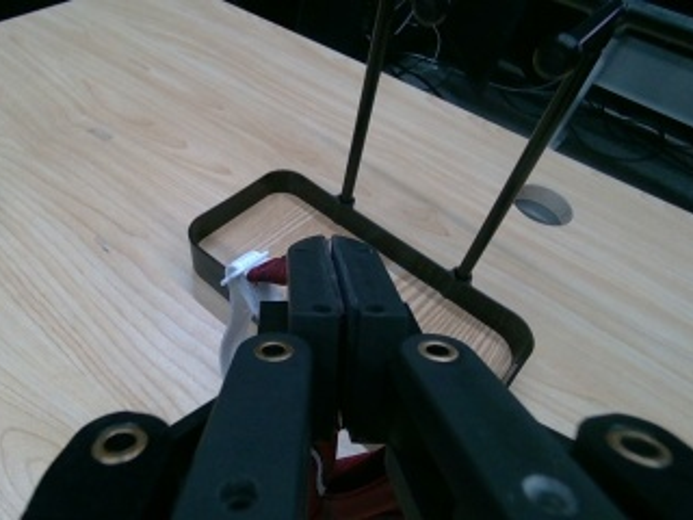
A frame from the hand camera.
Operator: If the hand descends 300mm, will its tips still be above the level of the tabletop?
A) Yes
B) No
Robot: B
